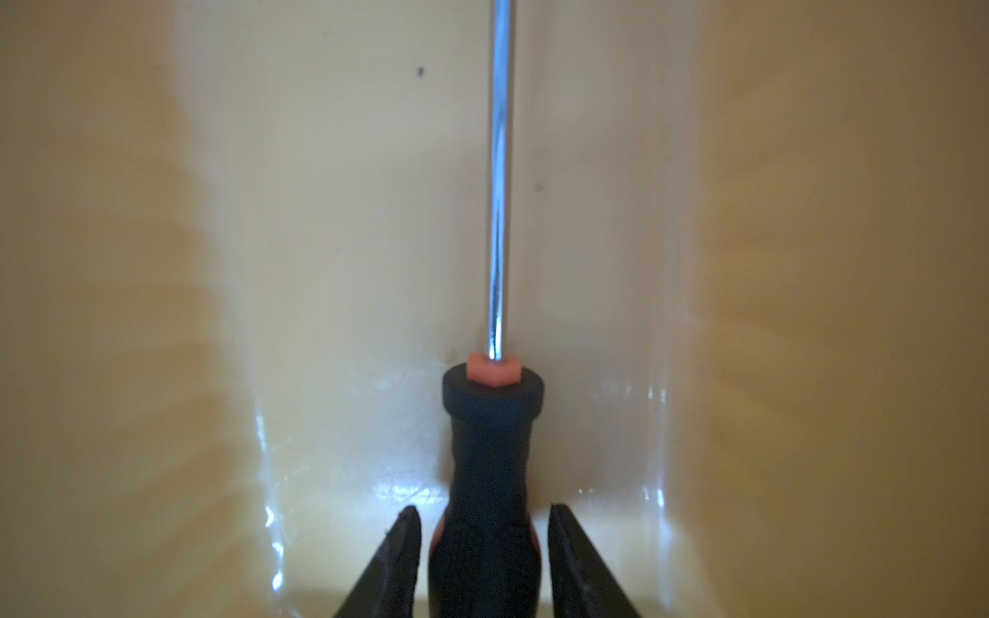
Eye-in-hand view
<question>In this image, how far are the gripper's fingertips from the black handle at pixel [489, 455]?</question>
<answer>Close to 2.2 cm.</answer>
